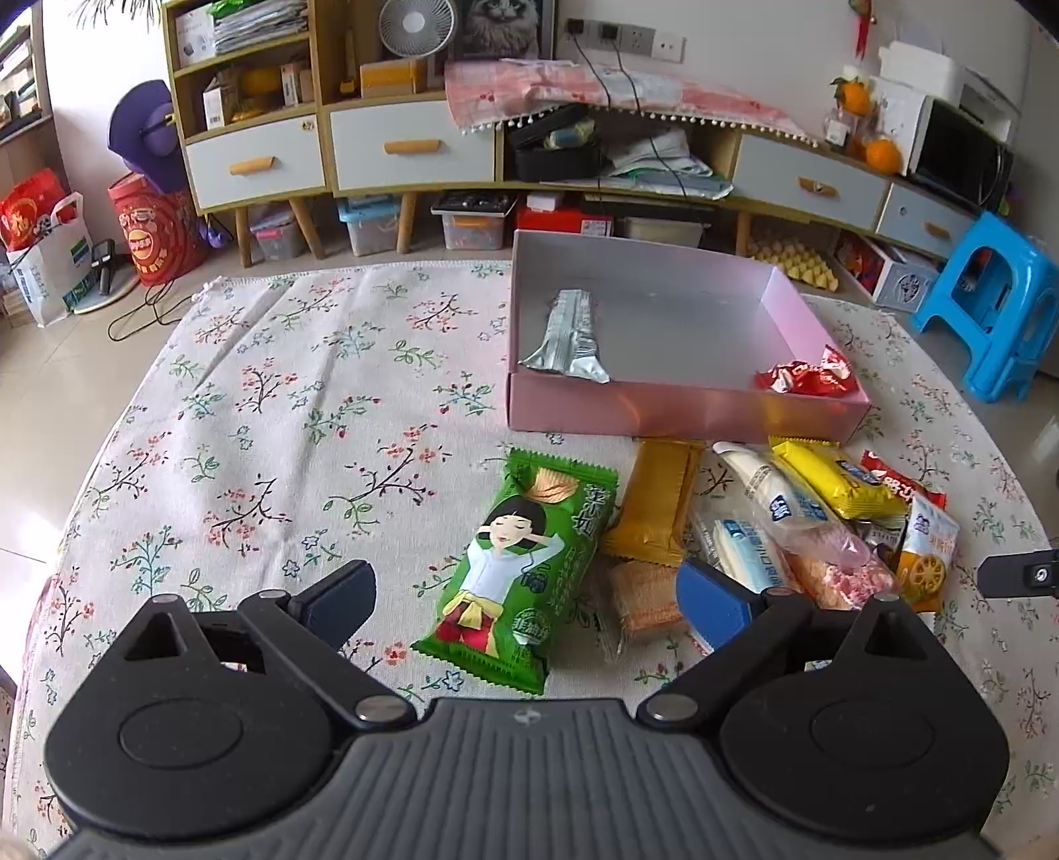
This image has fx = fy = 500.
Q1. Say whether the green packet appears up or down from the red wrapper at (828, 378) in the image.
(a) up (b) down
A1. b

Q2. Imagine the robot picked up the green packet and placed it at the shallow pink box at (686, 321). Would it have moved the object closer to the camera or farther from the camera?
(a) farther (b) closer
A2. a

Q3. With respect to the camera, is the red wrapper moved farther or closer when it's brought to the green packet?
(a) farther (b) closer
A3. b

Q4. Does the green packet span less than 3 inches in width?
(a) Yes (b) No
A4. a

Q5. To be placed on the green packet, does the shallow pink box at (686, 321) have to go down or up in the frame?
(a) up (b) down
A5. b

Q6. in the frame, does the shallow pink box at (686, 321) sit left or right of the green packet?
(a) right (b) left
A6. a

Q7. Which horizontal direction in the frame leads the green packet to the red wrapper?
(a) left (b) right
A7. b

